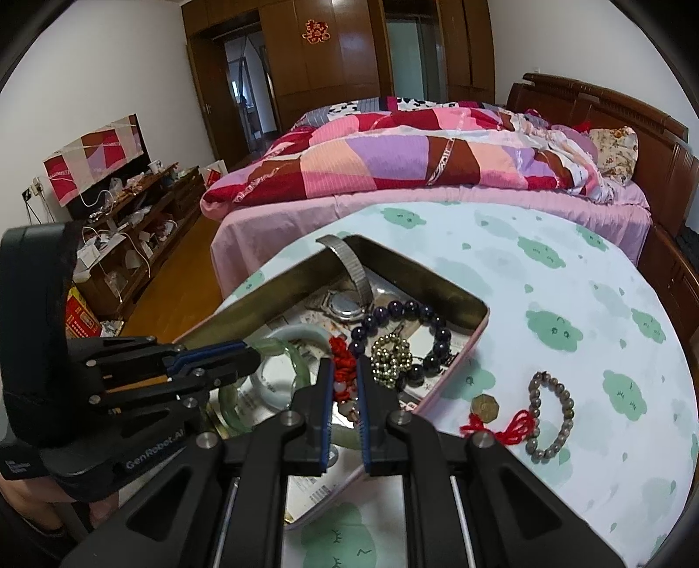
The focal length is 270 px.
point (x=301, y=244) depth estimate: 32.2 cm
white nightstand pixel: Not in frame
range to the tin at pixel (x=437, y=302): 21.7 cm
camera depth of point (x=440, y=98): 235.7 cm
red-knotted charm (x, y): (x=340, y=356)
